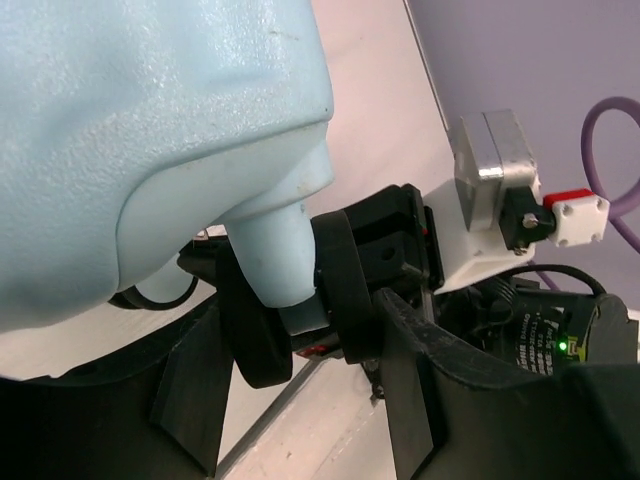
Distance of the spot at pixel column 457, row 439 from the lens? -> ~6.2 cm
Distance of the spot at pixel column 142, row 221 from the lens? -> ~7.9 cm
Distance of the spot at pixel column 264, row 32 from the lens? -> ~8.1 cm
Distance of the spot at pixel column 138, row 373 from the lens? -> ~6.8 cm
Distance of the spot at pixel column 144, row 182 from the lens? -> ~7.5 cm
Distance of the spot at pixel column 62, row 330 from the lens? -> ~25.9 cm
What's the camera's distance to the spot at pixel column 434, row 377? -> ~7.0 cm
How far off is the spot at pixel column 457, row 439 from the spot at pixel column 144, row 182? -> ~7.2 cm
